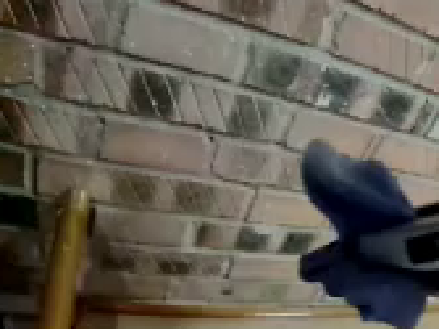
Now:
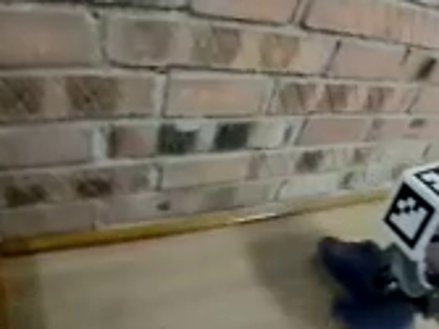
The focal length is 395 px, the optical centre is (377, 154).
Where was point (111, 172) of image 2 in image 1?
[193, 257]
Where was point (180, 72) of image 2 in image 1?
[267, 189]
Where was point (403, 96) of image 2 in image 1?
out of view
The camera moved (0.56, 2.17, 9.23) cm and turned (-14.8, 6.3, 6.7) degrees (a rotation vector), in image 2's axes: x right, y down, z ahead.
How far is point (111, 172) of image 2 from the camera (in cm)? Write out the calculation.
Same point in image 1: (193, 257)
Lens distortion: too large to triangulate
Depth by eye ≈ 39.6 cm
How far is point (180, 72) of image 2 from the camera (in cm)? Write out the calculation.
Same point in image 1: (267, 189)
Lens distortion: too large to triangulate
Depth by eye ≈ 36.4 cm
